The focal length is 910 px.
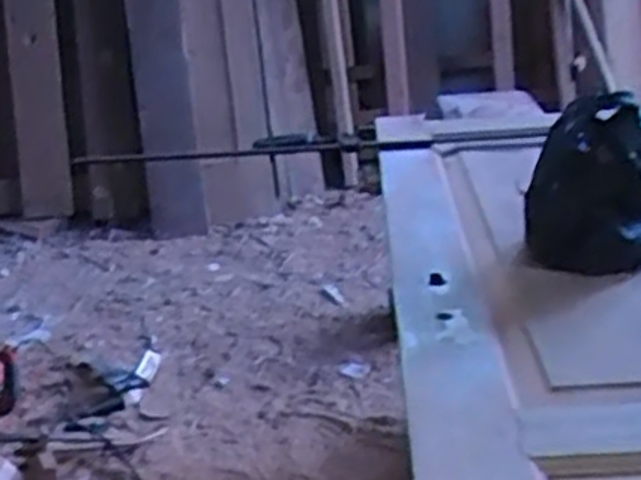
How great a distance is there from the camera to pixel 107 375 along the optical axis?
2312 mm

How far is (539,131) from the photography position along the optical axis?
142.7 cm

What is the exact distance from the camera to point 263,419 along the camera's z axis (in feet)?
6.870

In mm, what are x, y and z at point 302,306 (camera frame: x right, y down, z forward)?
(-50, 187, 2565)

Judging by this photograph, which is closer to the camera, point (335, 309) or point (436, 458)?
point (436, 458)

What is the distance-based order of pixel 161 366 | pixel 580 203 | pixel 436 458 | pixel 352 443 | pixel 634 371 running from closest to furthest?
pixel 436 458 < pixel 634 371 < pixel 580 203 < pixel 352 443 < pixel 161 366

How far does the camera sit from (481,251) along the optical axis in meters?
1.087

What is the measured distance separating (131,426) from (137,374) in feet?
0.754

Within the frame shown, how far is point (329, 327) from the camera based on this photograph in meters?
2.521

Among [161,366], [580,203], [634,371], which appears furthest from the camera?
[161,366]

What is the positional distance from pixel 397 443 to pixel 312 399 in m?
0.285

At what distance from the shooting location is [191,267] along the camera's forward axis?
291.6cm

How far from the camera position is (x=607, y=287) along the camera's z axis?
3.173 feet

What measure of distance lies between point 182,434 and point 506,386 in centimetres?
138.4

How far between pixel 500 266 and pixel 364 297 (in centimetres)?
153.3

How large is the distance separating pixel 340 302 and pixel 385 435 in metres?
0.674

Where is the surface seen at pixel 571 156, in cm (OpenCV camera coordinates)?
(25.7, -8.5, 92.8)

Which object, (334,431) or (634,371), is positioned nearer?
(634,371)

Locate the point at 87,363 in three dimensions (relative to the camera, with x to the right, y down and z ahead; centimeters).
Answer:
(-60.7, 32.3, 240.9)

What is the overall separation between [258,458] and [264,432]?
6.9 cm

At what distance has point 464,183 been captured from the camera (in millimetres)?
1312

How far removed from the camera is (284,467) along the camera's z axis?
6.464 feet

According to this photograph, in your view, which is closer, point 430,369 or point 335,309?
point 430,369
